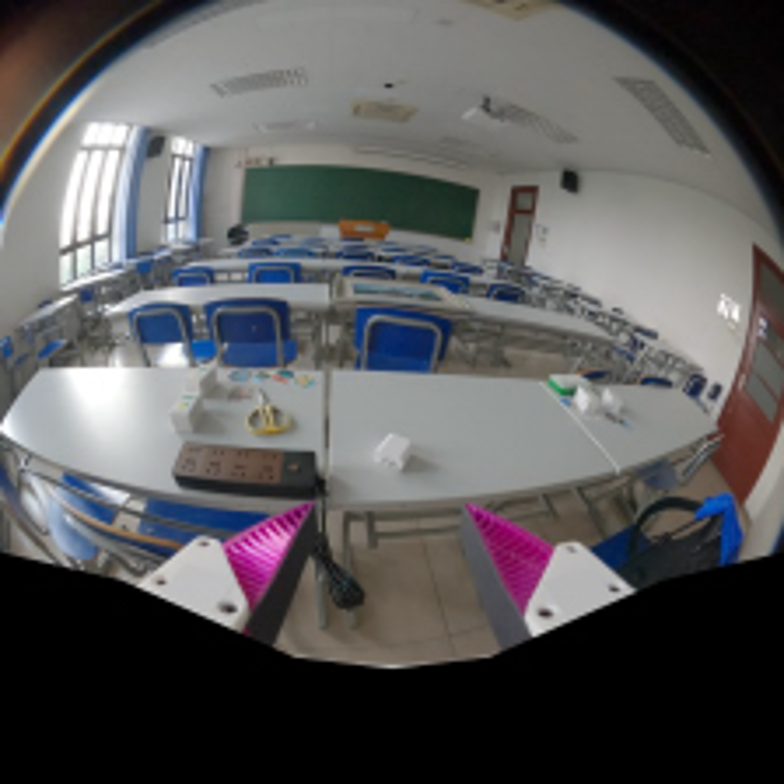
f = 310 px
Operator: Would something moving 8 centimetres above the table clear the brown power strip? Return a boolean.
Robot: True
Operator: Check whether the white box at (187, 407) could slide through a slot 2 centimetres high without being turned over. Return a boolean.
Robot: False
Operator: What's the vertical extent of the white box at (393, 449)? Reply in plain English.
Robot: Its top is 2.5 centimetres up.
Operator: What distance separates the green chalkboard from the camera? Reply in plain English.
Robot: 575.8 centimetres, roughly.
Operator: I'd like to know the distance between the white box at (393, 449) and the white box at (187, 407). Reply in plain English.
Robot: Straight line: 37.7 centimetres.
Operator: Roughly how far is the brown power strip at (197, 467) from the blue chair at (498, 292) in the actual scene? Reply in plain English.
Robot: Best guess: 234.2 centimetres.
